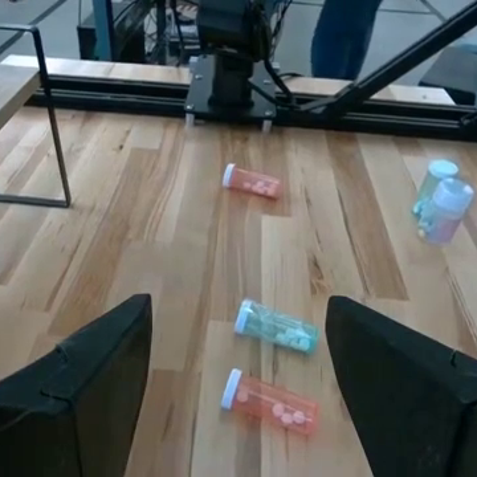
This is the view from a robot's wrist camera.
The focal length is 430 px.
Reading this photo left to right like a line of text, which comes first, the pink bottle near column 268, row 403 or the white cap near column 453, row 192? The pink bottle.
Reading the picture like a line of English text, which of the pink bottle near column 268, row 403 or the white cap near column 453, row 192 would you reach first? The pink bottle.
